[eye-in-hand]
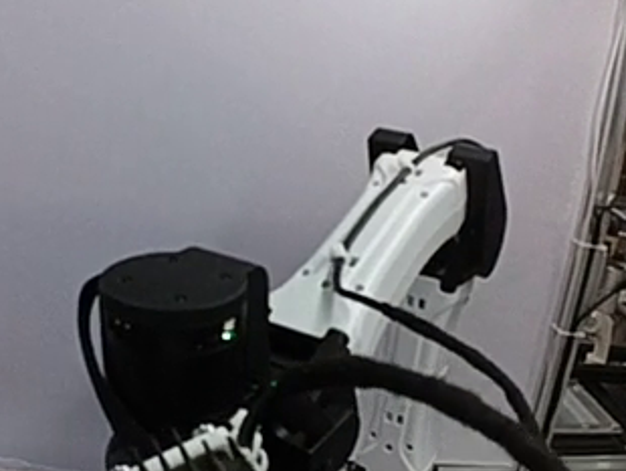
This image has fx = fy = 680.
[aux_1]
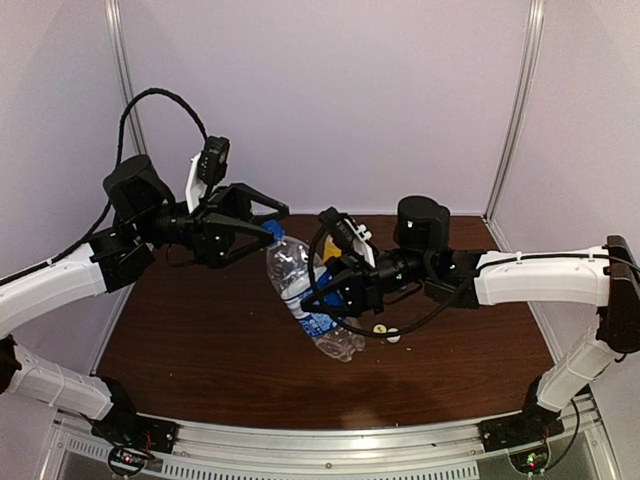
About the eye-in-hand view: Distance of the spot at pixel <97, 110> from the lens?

About 703 mm.

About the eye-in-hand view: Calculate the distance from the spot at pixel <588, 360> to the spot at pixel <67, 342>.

About 973 mm.

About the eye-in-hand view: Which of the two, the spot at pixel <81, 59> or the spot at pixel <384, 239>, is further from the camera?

The spot at pixel <81, 59>.

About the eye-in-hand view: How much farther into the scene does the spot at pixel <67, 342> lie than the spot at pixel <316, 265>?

About 372 mm.

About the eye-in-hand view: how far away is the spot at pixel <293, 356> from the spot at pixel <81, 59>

About 489 mm.

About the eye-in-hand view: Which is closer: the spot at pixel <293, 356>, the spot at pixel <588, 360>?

The spot at pixel <293, 356>.

